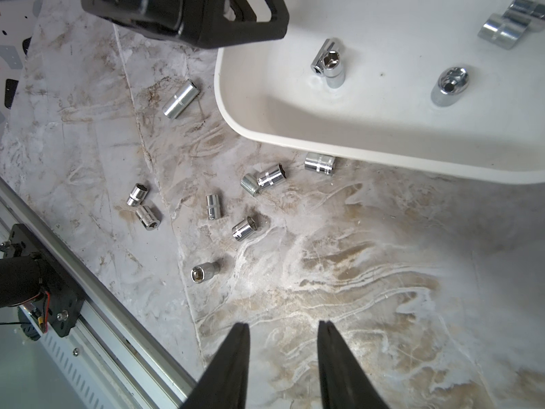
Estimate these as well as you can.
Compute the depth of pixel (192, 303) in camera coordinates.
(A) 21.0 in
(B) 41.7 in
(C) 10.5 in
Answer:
(C) 10.5 in
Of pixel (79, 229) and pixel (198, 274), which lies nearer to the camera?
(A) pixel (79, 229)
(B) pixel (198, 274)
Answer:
(B) pixel (198, 274)
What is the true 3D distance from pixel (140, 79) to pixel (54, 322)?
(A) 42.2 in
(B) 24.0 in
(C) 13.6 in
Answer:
(C) 13.6 in
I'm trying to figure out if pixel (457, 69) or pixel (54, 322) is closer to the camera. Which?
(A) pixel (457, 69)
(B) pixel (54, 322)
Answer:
(A) pixel (457, 69)
